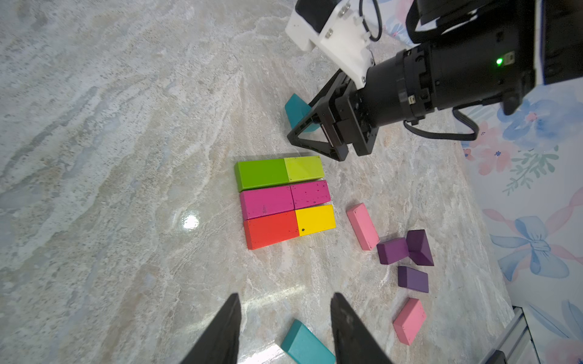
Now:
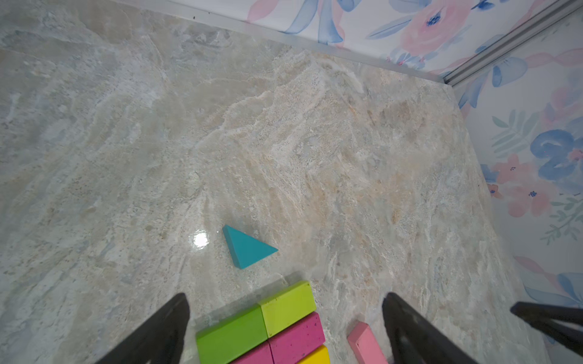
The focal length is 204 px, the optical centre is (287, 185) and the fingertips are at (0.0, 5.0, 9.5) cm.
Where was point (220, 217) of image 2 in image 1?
[252, 93]
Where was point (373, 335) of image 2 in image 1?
[367, 213]
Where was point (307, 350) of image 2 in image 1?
[317, 200]
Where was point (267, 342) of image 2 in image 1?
[288, 183]
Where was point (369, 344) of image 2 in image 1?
[364, 215]
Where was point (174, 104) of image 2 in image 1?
[218, 2]
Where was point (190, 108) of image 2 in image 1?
[230, 9]
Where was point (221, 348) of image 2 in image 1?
[256, 174]
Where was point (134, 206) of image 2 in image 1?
[190, 63]
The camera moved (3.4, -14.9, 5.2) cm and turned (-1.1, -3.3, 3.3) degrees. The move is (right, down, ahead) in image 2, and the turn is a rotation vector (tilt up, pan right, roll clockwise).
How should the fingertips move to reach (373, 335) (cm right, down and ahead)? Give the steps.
Same point in image 1: (367, 213)
Lens distortion: small
Without the rotation = (367, 213) rotated by (1.1, 3.3, -3.3) degrees = (382, 205)
Parallax in y = 205 - 335 = -130 px
Pixels from centre = 205 - 185 = 20 px
Depth = (focal length * move down - pixels from centre * move ahead) / parallax = (204 * (-14.9) - 20 * 5.2) / (-130) = (-3039.6 - 104) / (-130) = -3143.6 / (-130) = 24.2 cm
Right of the camera ~ 10.2 cm
Down from the camera ~ 16.7 cm
Offset = (right, down, depth) - fingertips = (10.2, 16.7, 24.2) - (0.0, 5.0, 9.5) = (10.2, 11.7, 14.7) cm
Between the fingers? no
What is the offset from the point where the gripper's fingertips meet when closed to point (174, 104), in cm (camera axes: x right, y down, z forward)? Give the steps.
Same point in image 1: (218, 2)
Lens distortion: small, but non-square pixels can throw off triangulation
Depth by eye ~ 22.6 cm
Right of the camera ~ -12.5 cm
Down from the camera ~ -8.4 cm
Offset = (right, down, depth) - fingertips = (-12.5, -8.4, 22.6) - (0.0, 5.0, 9.5) = (-12.5, -13.4, 13.1) cm
Between the fingers? no
